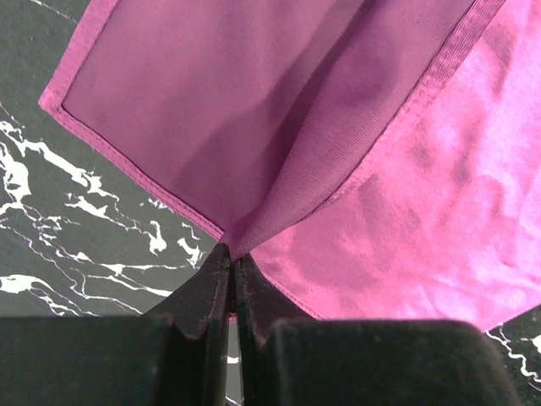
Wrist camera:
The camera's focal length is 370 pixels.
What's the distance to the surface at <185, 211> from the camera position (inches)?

7.2 in

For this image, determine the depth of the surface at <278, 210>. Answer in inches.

5.4 in

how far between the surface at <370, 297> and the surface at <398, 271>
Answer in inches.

0.9 in

